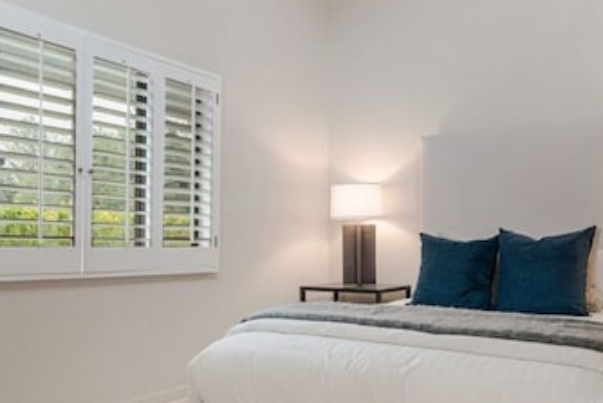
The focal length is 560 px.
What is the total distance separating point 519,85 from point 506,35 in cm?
38

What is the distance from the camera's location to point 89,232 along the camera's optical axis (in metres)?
3.09

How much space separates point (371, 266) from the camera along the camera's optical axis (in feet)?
14.2

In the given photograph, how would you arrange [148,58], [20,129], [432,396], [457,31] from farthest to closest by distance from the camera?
[457,31]
[148,58]
[20,129]
[432,396]

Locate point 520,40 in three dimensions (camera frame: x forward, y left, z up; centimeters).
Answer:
(381, -153, 110)

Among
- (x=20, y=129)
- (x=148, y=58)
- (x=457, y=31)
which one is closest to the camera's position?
(x=20, y=129)

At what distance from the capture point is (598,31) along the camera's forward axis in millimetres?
3495

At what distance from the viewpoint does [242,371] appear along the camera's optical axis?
6.92ft

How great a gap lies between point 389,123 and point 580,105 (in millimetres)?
1448

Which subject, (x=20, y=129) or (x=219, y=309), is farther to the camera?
(x=219, y=309)

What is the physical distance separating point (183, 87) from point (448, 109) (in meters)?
1.88

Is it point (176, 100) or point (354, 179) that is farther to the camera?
point (354, 179)

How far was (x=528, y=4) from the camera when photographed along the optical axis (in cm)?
379

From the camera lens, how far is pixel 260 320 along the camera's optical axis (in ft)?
7.78

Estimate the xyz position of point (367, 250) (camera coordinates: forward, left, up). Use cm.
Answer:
(434, -53, -39)

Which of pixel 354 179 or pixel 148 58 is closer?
pixel 148 58

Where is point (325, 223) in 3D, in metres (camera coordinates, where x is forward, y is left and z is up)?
(4.77, -0.23, -0.19)

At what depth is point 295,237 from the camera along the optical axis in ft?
14.6

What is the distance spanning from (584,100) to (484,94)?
69 cm

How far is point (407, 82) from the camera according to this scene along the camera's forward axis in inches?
172

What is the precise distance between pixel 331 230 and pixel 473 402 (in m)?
3.27

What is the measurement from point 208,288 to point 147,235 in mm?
599

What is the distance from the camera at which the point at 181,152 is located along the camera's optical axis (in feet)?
11.8
